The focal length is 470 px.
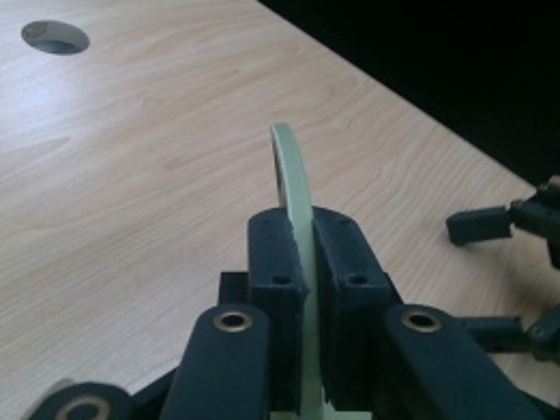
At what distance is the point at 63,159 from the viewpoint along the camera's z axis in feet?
0.891

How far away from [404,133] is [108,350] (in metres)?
0.325

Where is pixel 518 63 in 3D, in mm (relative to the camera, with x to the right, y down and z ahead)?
(294, -182, 600)

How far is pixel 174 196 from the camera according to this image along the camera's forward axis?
0.284 meters

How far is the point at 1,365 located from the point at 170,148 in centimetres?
17.1

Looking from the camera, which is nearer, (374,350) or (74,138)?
(374,350)

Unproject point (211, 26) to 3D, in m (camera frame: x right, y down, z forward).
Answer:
(-0.067, -0.176, 0.448)

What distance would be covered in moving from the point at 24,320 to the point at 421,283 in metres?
0.232

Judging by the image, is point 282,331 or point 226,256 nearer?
point 282,331

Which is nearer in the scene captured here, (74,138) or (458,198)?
(74,138)

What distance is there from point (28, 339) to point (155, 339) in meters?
0.055

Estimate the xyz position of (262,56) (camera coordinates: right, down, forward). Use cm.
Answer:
(-1.7, -14.4, 44.1)

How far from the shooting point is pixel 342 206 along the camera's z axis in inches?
13.07

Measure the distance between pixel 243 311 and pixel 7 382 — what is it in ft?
0.526

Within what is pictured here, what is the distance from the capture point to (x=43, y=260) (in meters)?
0.223

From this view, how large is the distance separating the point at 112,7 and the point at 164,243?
266mm

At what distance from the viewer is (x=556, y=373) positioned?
0.294 meters

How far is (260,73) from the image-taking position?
41.9 cm

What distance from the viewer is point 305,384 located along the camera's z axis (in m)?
0.087

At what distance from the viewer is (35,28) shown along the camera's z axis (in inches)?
13.82

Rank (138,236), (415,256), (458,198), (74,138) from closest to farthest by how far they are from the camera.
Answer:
(138,236) → (74,138) → (415,256) → (458,198)

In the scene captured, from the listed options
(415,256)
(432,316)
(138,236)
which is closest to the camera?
(432,316)

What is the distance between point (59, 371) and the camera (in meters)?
0.191
